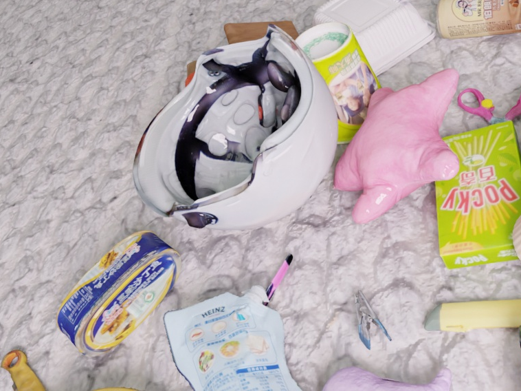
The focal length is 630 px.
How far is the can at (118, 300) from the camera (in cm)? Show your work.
Opposite edges: (71, 342), (168, 244)
Physical size ≈ 15.3 cm
Apparent size = √((168 − 71)² + (342 − 244)²) = 138 px
Distance from the camera = focal length × physical size / apparent size = 630 × 15.3 / 138 = 69.8 cm
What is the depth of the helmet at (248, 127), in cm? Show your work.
Opposite edges: (138, 143), (336, 143)
Physical size ≈ 23.1 cm
Apparent size = 336 − 138 = 198 px
Distance from the camera = focal length × physical size / apparent size = 630 × 23.1 / 198 = 73.5 cm
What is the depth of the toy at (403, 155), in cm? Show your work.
Opposite edges: (455, 70), (355, 222)
Physical size ≈ 19.7 cm
Apparent size = √((455 − 355)² + (222 − 70)²) = 182 px
Distance from the camera = focal length × physical size / apparent size = 630 × 19.7 / 182 = 68.2 cm
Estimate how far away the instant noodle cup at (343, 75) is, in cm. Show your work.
Opposite edges: (305, 30), (351, 140)
Physical size ≈ 14.9 cm
Apparent size = √((351 − 305)² + (140 − 30)²) = 119 px
Distance from the camera = focal length × physical size / apparent size = 630 × 14.9 / 119 = 78.9 cm
